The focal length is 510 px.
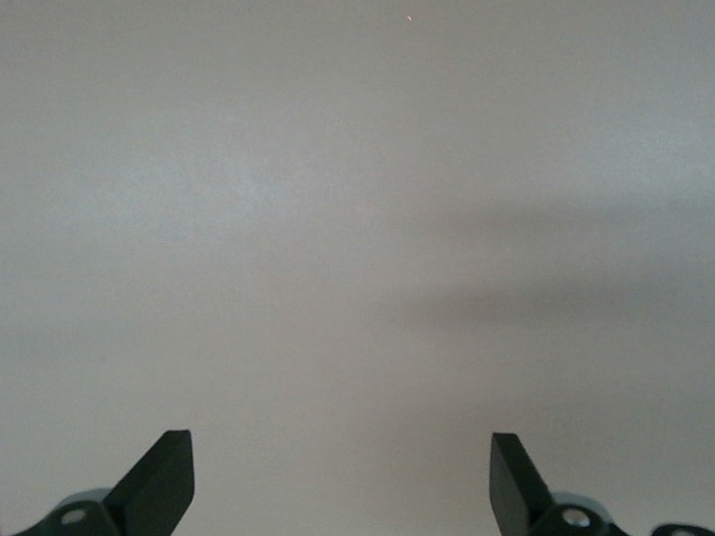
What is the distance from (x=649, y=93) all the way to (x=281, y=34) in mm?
397

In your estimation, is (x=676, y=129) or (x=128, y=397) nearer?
(x=676, y=129)

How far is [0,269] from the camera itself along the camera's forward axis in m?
0.601

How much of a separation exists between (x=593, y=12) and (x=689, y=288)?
1.033ft

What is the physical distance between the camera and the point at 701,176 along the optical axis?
0.528 m

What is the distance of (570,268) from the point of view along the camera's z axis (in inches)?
21.64

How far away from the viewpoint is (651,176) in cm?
53.2

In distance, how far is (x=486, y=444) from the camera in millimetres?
600

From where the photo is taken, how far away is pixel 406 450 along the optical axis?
0.592 m

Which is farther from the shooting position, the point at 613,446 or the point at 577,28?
the point at 613,446

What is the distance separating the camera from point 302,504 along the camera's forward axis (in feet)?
1.996

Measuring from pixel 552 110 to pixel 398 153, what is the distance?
6.70 inches

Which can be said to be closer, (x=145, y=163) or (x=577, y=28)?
(x=577, y=28)

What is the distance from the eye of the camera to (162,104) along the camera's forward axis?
1.858 feet

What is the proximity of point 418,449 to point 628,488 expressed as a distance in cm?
25.0

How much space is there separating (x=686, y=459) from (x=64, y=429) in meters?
0.737

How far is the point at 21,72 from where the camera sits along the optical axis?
575 millimetres

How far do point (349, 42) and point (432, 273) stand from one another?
10.46 inches

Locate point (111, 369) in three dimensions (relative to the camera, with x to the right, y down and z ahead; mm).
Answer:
(-291, 121, 605)

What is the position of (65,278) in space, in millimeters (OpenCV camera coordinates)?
(-339, 12, 595)

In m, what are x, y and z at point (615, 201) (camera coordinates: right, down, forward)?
(0.279, -0.072, 0.537)
